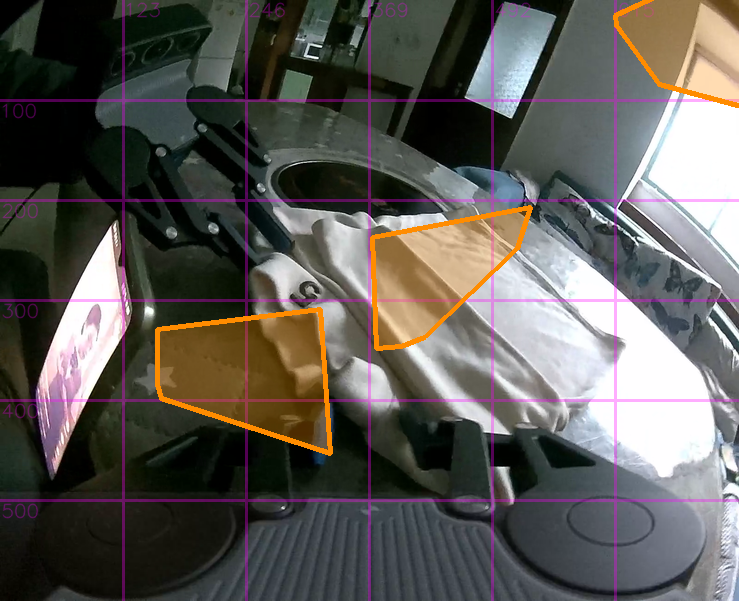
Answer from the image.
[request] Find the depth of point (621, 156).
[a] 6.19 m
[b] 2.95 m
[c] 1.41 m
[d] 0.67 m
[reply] [c]
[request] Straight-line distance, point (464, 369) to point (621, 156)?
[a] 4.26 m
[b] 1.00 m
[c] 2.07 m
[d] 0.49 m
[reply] [c]
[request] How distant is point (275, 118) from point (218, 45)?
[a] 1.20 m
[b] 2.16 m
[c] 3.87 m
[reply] [c]
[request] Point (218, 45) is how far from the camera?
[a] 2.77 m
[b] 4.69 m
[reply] [a]
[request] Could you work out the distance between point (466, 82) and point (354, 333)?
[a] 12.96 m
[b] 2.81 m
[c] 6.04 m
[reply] [b]
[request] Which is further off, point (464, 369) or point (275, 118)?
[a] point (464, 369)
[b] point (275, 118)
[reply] [b]
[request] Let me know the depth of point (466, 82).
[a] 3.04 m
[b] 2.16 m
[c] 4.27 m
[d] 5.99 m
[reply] [b]
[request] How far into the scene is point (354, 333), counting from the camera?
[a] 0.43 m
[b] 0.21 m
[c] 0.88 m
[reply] [b]
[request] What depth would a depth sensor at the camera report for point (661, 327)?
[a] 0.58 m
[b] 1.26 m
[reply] [b]
